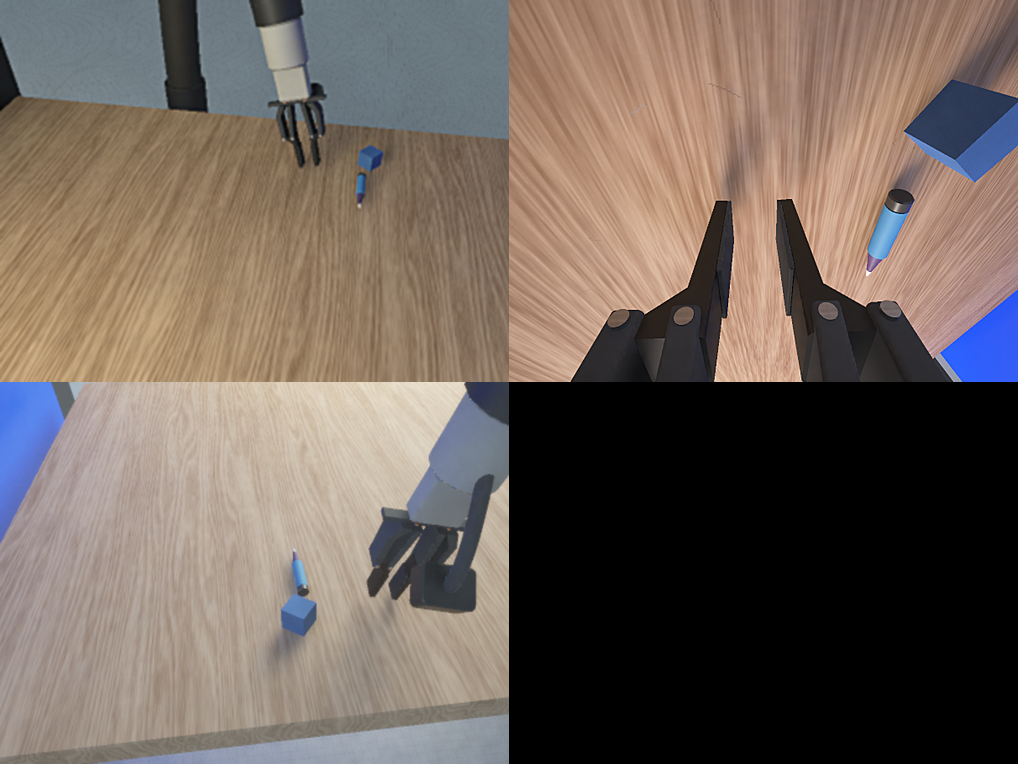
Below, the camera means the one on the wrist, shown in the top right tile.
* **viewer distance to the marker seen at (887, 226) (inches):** 6.0
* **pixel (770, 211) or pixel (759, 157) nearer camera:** pixel (759, 157)
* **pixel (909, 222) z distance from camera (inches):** 7.2
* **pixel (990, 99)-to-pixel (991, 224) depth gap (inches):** 5.4
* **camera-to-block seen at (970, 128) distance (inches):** 3.9
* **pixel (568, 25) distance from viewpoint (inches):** 2.4
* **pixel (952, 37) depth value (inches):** 3.9
